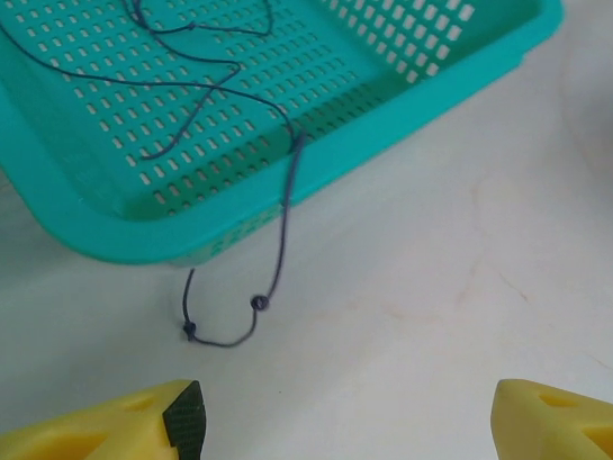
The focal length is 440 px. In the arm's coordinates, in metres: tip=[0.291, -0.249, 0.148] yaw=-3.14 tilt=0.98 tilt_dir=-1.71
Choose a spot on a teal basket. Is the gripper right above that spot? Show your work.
Teal basket: at (373, 52)
Spot straight below the gripper: (292, 450)
Offset right in the picture ≈ 0.043 m
Offset up in the picture ≈ 0.255 m
Picture right, in the arm's axes = (cos(yaw), sin(yaw)) = (cos(-3.14), sin(-3.14)) = (-1.000, -0.002)
Picture up, in the arm's axes = (-sin(yaw), cos(yaw)) = (0.002, -1.000)
Move = offset right · picture right + offset up · picture up = 0.043 · (-1.000, -0.002) + 0.255 · (0.002, -1.000) = (-0.042, -0.255) m
Goal = tip + move = (0.291, -0.249) + (-0.042, -0.255) = (0.249, -0.504) m
Distance to move = √((-0.042)² + (-0.255)²) = 0.258 m
Lined up (within 0.02 m)? 0.258 ≥ 0.02, so no
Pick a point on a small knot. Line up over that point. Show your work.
Small knot: at (261, 303)
Spot straight below the gripper: (292, 450)
Offset right in the picture ≈ -0.020 m
Offset up in the picture ≈ 0.069 m
Picture right, in the arm's axes = (cos(yaw), sin(yaw)) = (cos(-3.14), sin(-3.14)) = (-1.000, -0.002)
Picture up, in the arm's axes = (-sin(yaw), cos(yaw)) = (0.002, -1.000)
Move = offset right · picture right + offset up · picture up = -0.020 · (-1.000, -0.002) + 0.069 · (0.002, -1.000) = (0.020, -0.069) m
Goal = tip + move = (0.291, -0.249) + (0.020, -0.069) = (0.311, -0.318) m
Distance to move = √(0.020² + (-0.069)²) = 0.072 m
Lined up before the move (within 0.02 m)? 0.072 ≥ 0.02, so no
